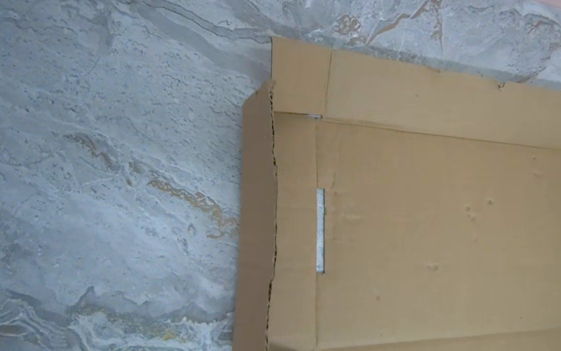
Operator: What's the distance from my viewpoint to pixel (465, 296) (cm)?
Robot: 23.9 cm or so.
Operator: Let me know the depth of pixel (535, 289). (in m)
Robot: 0.250 m or so.
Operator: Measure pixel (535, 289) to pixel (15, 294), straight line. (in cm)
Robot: 37.5 cm
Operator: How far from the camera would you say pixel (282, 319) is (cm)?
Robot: About 21.7 cm.
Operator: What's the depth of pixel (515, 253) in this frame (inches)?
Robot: I'd say 10.0 in.
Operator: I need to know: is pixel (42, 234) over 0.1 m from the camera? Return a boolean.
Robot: true
